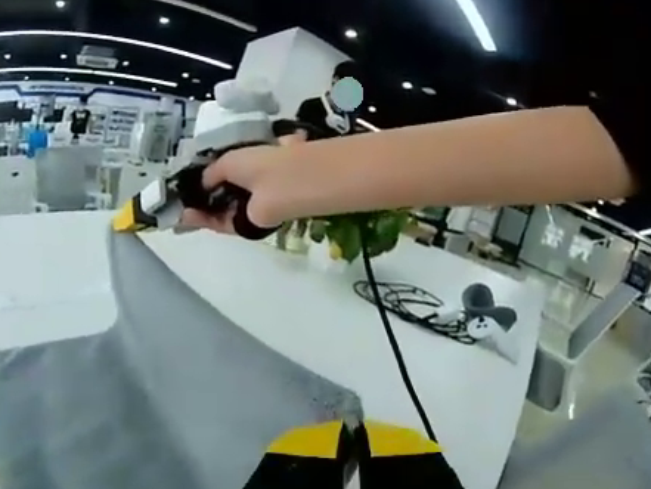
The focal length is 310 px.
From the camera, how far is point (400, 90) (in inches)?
167.27

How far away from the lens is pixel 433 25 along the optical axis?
259.9 cm

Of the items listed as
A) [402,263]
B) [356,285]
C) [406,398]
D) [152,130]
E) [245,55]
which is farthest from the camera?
[245,55]

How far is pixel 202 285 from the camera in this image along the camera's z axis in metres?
0.553

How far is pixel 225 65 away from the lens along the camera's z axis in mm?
4597

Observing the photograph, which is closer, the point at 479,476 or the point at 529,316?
the point at 479,476

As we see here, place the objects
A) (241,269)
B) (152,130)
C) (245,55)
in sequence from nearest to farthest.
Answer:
(241,269) → (152,130) → (245,55)

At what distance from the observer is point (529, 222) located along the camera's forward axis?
208.93 inches

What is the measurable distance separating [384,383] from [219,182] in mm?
330

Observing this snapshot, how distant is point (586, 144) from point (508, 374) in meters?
0.503

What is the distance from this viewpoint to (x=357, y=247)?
27.87 inches

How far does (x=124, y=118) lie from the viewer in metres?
4.959

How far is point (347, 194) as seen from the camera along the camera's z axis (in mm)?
190

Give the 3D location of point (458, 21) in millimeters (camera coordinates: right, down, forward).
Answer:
(1232, -2342, 2384)

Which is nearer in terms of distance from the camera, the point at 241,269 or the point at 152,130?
the point at 241,269

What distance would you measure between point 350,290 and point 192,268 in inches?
14.26

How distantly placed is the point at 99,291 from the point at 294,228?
508 millimetres

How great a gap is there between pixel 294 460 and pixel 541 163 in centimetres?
18.7

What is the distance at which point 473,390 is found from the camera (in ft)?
1.353

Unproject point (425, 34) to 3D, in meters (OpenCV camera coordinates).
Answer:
(1.012, -2.395, 2.802)

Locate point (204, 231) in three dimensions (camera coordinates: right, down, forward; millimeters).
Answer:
(-366, -46, 897)

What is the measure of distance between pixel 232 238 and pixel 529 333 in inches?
35.76

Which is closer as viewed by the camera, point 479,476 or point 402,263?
point 479,476
